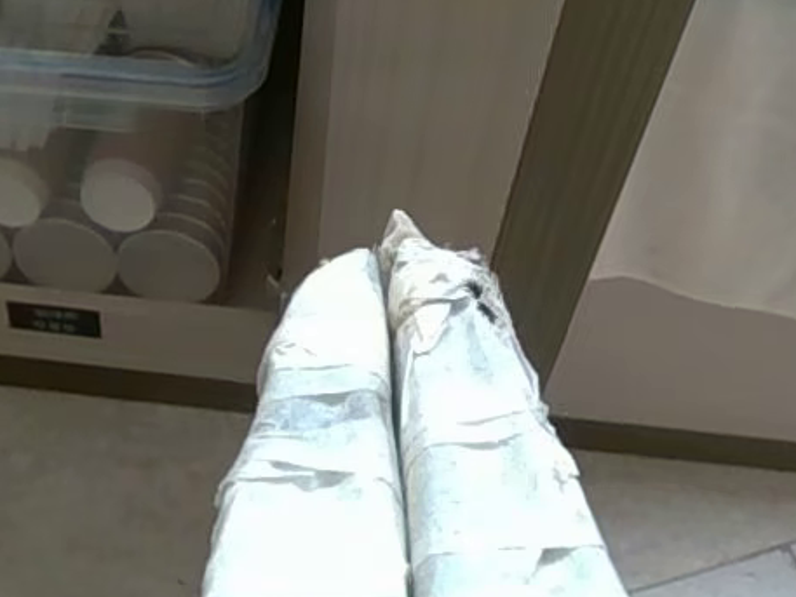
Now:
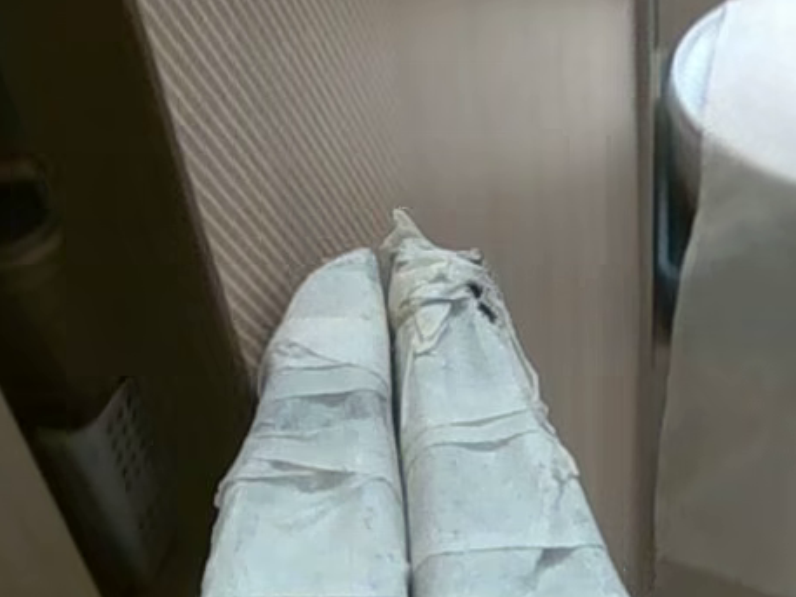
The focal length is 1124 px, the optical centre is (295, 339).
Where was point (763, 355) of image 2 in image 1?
out of view
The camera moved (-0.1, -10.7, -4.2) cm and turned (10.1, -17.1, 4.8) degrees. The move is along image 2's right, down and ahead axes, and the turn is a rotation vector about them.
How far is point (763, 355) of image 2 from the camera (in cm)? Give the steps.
In image 1: out of view, so can't triangulate
Depth by eye ~ 60.6 cm
